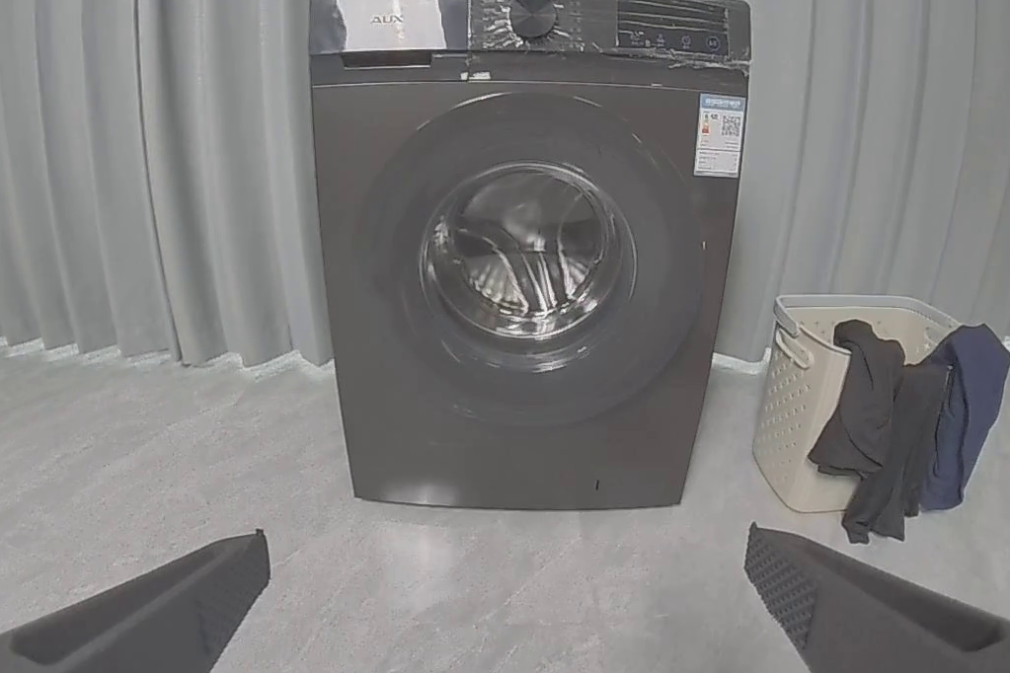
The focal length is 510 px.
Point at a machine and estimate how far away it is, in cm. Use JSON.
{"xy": [526, 157], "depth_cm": 64.4}
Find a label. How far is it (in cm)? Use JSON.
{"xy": [724, 115], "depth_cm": 63.3}
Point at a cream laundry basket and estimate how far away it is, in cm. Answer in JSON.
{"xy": [809, 368], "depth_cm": 77.9}
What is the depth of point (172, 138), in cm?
113.8
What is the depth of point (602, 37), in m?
0.602
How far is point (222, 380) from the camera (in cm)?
128.1
